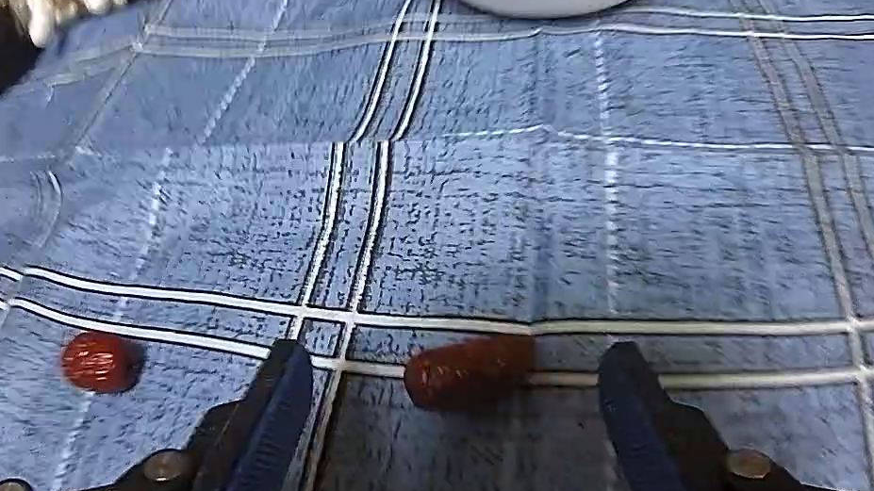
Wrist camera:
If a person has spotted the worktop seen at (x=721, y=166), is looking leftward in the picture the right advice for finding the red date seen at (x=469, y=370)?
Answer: yes
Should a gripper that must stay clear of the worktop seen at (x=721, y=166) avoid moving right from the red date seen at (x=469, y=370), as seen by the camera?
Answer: yes
